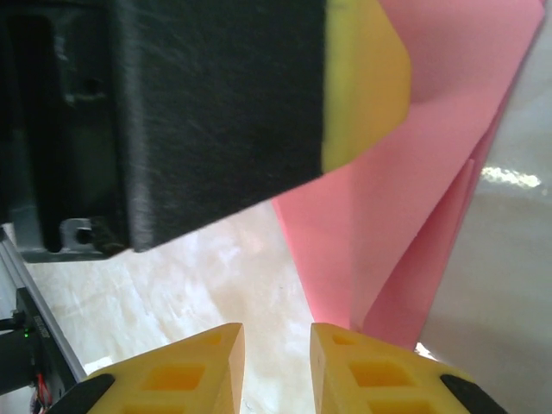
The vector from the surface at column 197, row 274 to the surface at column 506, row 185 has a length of 137 millimetres.
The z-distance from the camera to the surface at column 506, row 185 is 81 millimetres.
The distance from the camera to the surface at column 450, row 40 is 87 millimetres.
